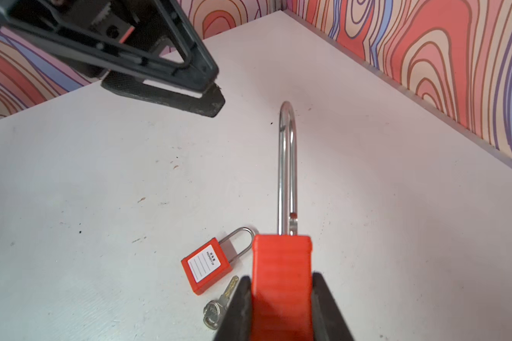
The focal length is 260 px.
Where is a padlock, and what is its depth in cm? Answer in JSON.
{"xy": [206, 264], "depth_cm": 29.6}
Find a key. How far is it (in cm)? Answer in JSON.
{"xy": [214, 312], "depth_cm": 28.2}
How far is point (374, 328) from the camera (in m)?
0.269
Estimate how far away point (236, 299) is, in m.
0.079
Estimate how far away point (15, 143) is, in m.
0.452
